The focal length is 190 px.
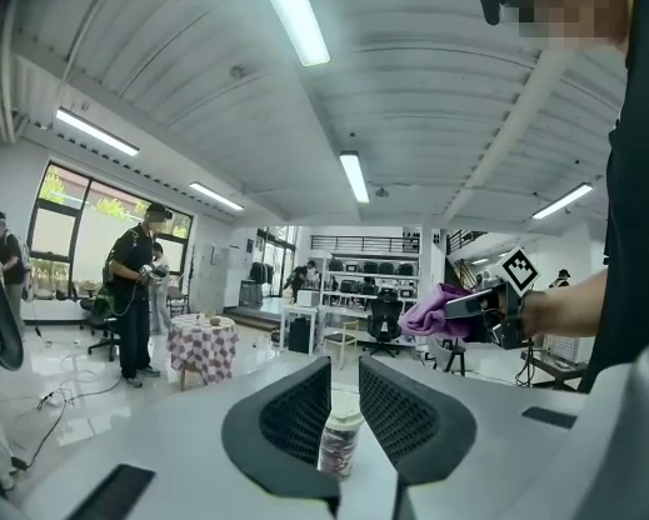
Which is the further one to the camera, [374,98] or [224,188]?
[224,188]

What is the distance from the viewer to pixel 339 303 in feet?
14.344

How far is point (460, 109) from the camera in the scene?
4.690 feet

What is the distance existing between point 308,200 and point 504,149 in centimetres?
386.7

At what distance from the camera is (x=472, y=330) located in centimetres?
23.9

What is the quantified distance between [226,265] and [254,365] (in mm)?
3793

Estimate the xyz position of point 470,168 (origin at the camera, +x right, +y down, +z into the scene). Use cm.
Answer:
(223.5, -148.5, 230.7)

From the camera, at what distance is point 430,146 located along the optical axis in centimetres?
214.3

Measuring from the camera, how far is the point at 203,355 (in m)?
1.445

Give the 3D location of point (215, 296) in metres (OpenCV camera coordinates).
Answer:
(-3.106, 1.013, 5.027)

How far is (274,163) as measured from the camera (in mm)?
3035

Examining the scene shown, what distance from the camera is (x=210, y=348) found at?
58.72 inches

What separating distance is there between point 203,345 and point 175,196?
4485mm

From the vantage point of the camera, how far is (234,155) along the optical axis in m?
2.823

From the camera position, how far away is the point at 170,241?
4404mm

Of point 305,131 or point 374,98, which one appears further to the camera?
point 305,131

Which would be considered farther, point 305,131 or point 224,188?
point 224,188

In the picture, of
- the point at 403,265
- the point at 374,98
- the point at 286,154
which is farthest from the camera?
the point at 403,265

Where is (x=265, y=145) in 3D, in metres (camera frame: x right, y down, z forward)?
(-0.898, -1.702, 2.585)

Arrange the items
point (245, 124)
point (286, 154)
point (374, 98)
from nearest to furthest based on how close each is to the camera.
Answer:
point (374, 98) < point (245, 124) < point (286, 154)

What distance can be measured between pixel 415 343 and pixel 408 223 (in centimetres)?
288.4

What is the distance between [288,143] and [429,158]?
206.6 cm

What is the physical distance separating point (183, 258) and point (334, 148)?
16.290 ft
